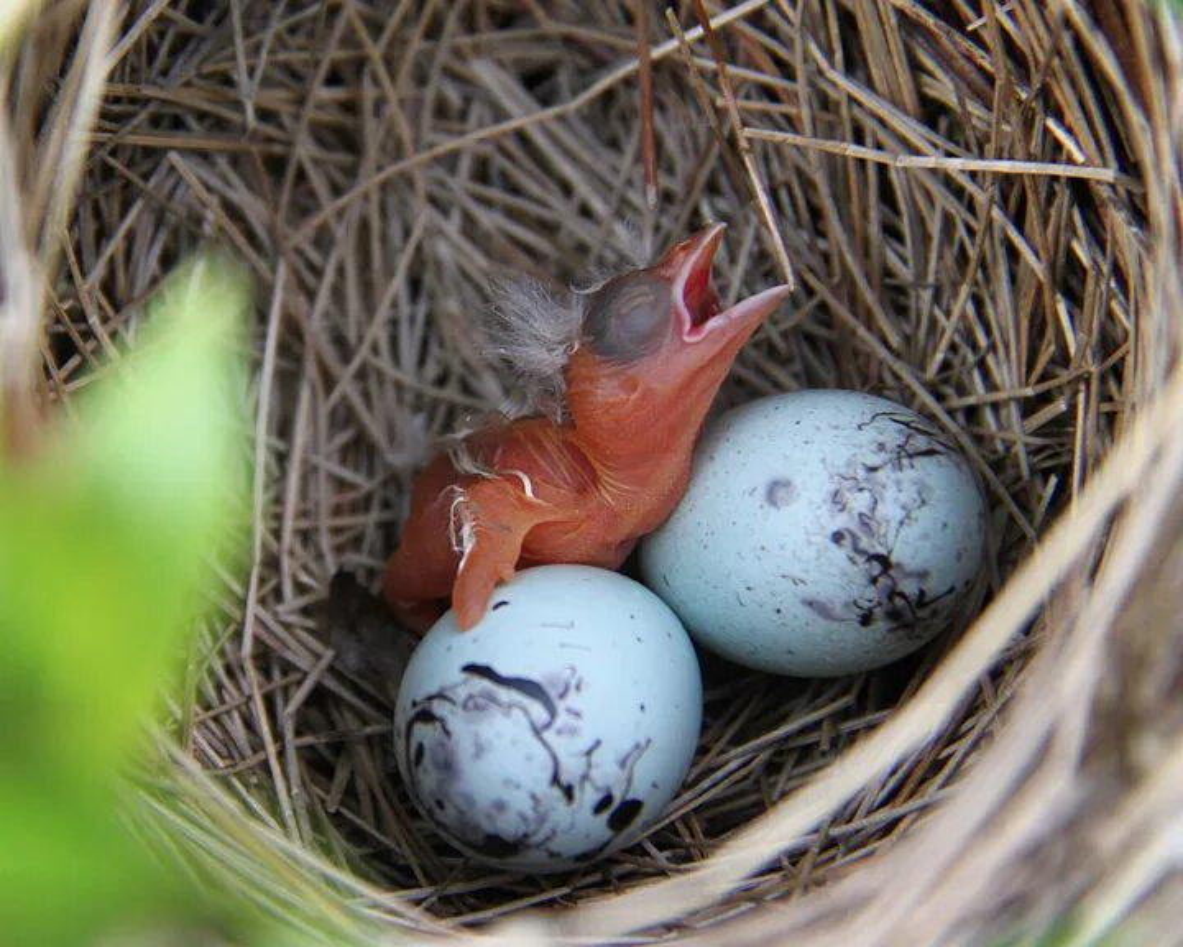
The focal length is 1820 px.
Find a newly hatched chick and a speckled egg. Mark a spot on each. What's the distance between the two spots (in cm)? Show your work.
Newly hatched chick: at (582, 444), depth ≈ 12.6 cm
Speckled egg: at (819, 535), depth ≈ 11.5 cm
Offset across the image ≈ 1.6 cm
Depth offset = 12.6 - 11.5 = 1.1 cm
Distance = √(offset across the image² + depth offset²) = √(1.6² + 1.1²) = 1.9 cm
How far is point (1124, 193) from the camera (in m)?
0.110
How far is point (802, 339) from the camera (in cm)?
13.3
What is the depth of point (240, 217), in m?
0.134
